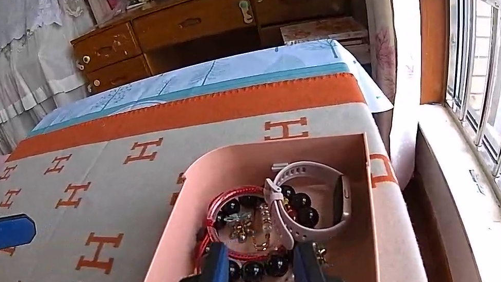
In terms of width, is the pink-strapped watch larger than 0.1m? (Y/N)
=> N
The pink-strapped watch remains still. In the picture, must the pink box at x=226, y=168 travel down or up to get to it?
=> down
